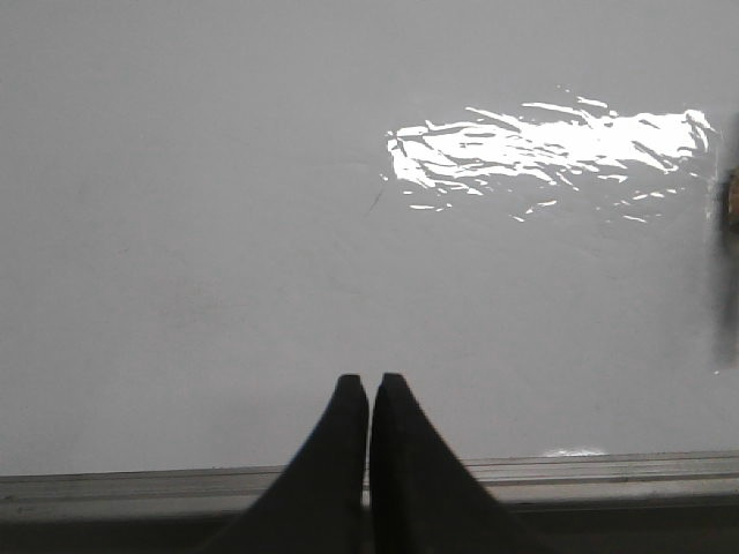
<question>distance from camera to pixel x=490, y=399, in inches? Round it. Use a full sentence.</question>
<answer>The camera is separated from pixel x=490, y=399 by 10 in.</answer>
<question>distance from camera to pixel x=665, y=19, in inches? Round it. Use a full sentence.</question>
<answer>The camera is separated from pixel x=665, y=19 by 13 in.</answer>
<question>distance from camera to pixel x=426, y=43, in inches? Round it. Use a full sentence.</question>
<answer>The camera is separated from pixel x=426, y=43 by 13 in.</answer>
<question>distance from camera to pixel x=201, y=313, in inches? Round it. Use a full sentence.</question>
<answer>The camera is separated from pixel x=201, y=313 by 11 in.</answer>
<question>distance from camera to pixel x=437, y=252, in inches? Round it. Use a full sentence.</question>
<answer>The camera is separated from pixel x=437, y=252 by 11 in.</answer>
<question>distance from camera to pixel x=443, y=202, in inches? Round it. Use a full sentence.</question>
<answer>The camera is separated from pixel x=443, y=202 by 12 in.</answer>
